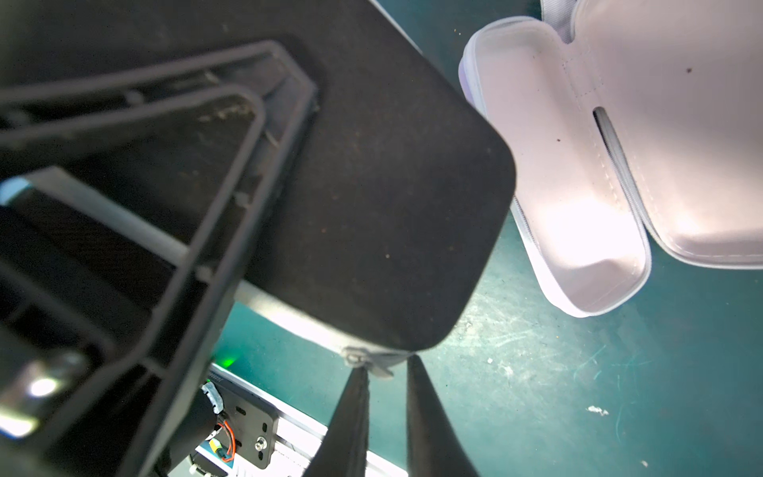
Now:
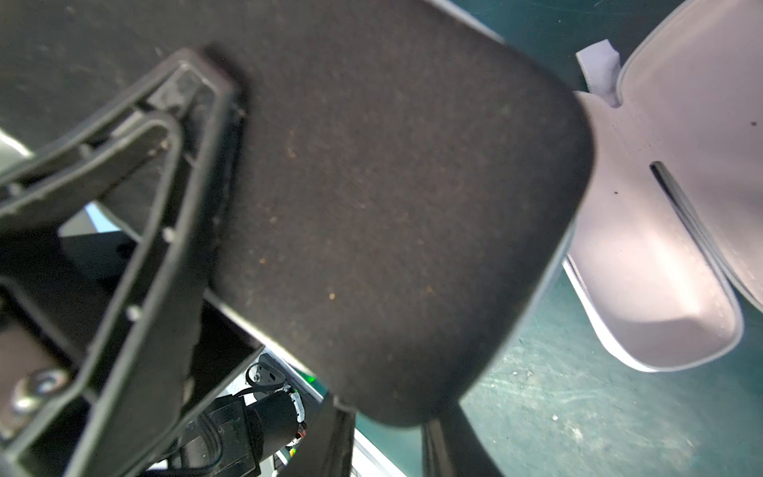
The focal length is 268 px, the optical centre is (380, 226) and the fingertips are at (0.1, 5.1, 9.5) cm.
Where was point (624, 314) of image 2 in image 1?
[559, 261]
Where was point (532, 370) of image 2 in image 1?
[471, 321]
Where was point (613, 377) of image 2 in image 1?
[541, 318]
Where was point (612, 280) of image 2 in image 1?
[552, 230]
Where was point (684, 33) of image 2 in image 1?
out of view
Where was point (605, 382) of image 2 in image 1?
[535, 323]
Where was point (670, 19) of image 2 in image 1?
out of view
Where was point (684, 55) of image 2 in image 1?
out of view
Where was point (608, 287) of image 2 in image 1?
[548, 234]
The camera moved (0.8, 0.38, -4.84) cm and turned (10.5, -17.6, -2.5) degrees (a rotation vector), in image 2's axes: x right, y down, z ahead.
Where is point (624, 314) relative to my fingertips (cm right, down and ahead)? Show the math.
Match in image 1: (559, 261)
Lens distortion: small
Without the rotation = (559, 261) rotated by (-10.5, 17.6, 2.5) degrees = (728, 348)
Shift in x = 728 − 624 = 104 px
Pixels from centre = 728 − 380 = 348 px
Depth = (focal length × move right − pixels from centre × move ahead) ÷ shift = (268 × 0.8 − 348 × (-4.84)) ÷ 104 = (214.4 − (-1684.32)) ÷ 104 = 1898.72 ÷ 104 = 18.3 cm
Right of the camera ≈ 16.7 cm
Down from the camera ≈ 5.6 cm
From the fingertips = (right, down, depth) − fingertips = (16.7, 5.6, 18.3) − (0.1, 5.1, 9.5) = (16.6, 0.5, 8.8) cm
Between the fingers? no
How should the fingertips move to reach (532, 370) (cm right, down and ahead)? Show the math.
Match in image 1: (471, 321)
Lens distortion: small
Without the rotation = (471, 321) rotated by (-10.5, 17.6, 2.5) degrees = (587, 413)
Shift in x = 587 − 532 = 55 px
Pixels from centre = 587 − 380 = 207 px
Depth = (focal length × move right − pixels from centre × move ahead) ÷ shift = (268 × 0.8 − 207 × (-4.84)) ÷ 55 = (214.4 − (-1001.88)) ÷ 55 = 1216.28 ÷ 55 = 22.1 cm
Right of the camera ≈ 12.6 cm
Down from the camera ≈ 11.2 cm
From the fingertips = (right, down, depth) − fingertips = (12.6, 11.2, 22.1) − (0.1, 5.1, 9.5) = (12.5, 6.1, 12.6) cm
Between the fingers? no
